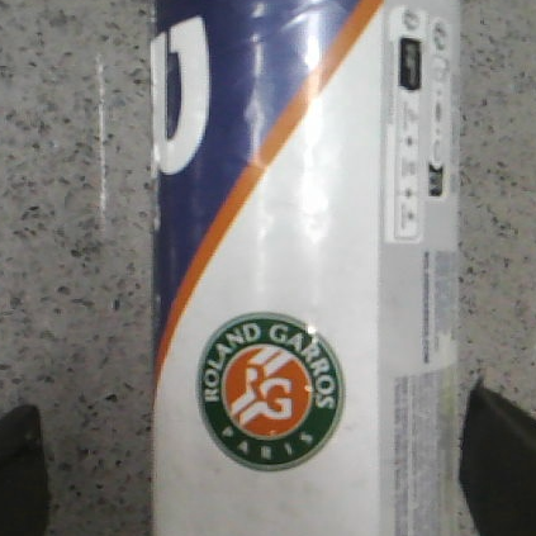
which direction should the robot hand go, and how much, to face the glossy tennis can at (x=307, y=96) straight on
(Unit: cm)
Right 0.5 cm and up 6.4 cm
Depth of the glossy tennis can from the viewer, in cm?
8.2 cm
